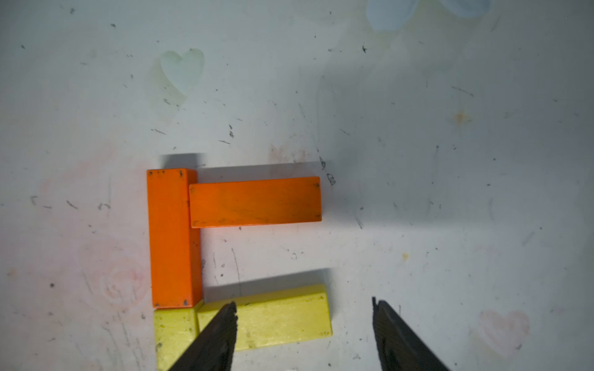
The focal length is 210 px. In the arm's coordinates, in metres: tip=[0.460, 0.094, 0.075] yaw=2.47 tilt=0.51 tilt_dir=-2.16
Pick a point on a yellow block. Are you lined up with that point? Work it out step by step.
Yellow block: at (287, 316)
Spot straight below the gripper: (304, 269)
Offset right in the picture ≈ -0.011 m
Offset up in the picture ≈ -0.027 m
Picture right, in the arm's axes = (cos(yaw), sin(yaw)) = (cos(2.47), sin(2.47)) = (-0.783, 0.622)
Picture up, in the arm's axes = (-sin(yaw), cos(yaw)) = (-0.622, -0.783)
Move = offset right * picture right + offset up * picture up = -0.011 * (-0.783, 0.622) + (-0.027) * (-0.622, -0.783) = (0.025, 0.014) m
Goal = tip + move = (0.460, 0.094) + (0.025, 0.014) = (0.485, 0.108) m
Distance to move = sqrt(0.025^2 + 0.014^2) = 0.029 m
Lined up (within 0.02 m)? 0.029 >= 0.02, so no
